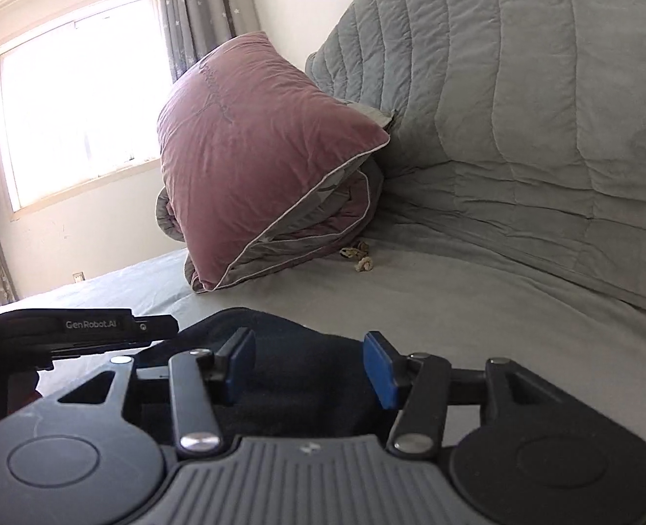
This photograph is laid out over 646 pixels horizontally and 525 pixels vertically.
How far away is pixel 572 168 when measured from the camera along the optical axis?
0.318 metres

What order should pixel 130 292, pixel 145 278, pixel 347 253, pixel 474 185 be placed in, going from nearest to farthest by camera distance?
pixel 474 185 → pixel 347 253 → pixel 130 292 → pixel 145 278

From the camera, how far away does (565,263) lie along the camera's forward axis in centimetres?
34.8

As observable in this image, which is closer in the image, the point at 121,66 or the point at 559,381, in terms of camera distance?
the point at 559,381

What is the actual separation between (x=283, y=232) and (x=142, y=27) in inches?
91.94

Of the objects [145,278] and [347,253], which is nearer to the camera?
[347,253]

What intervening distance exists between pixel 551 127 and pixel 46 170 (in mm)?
2790

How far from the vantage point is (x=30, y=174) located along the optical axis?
1.929 m

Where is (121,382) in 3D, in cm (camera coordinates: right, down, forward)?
(-4.7, 2.9, 7.3)

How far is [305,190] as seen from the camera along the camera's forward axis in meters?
0.550

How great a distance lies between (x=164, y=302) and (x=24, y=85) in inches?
98.62

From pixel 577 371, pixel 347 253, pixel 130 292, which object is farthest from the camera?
pixel 130 292

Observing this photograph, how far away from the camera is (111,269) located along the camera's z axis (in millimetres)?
2141

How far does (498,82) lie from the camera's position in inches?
15.77

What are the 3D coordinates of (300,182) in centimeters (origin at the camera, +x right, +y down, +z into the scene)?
(-3.4, -12.1, 54.0)

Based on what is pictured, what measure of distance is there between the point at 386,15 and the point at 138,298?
35.35 inches

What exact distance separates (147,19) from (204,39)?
1.980 ft

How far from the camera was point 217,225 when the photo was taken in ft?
1.891

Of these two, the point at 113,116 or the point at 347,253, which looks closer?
the point at 347,253

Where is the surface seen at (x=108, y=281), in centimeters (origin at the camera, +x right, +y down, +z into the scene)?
(-72.8, 7.0, 108.8)

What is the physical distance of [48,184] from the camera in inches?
78.83

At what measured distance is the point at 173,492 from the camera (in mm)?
44

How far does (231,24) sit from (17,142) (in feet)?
5.780
